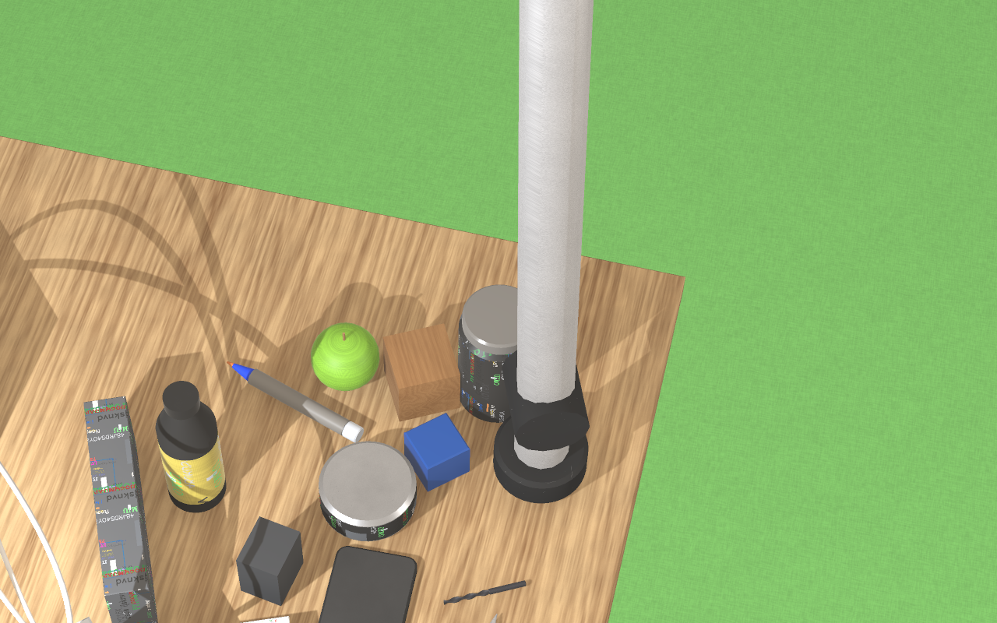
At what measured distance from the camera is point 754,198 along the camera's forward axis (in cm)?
302.7

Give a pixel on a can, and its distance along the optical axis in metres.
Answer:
(368,491), 1.898 metres

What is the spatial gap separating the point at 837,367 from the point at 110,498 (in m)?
1.302

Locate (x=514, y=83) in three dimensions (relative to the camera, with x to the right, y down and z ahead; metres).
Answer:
(0.023, -0.325, 3.130)

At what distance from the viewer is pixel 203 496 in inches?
74.82

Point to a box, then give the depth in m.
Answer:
(120, 512), 1.824 m

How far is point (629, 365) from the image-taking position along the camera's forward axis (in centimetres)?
201.7

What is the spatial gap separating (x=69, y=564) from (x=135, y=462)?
0.348 ft

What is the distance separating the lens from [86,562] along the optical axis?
6.207ft

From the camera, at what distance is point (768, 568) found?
2.714m

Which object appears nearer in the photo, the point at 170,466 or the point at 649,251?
the point at 170,466

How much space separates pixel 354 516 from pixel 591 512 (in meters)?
0.211

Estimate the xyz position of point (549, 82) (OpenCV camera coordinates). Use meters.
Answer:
(0.034, -0.153, 1.472)

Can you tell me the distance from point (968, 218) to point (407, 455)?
4.334 ft

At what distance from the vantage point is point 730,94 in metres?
3.129

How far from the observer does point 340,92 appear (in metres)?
3.113

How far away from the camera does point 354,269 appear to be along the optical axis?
2068mm

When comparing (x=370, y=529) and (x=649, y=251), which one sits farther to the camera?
(x=649, y=251)

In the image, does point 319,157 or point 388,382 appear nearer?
point 388,382
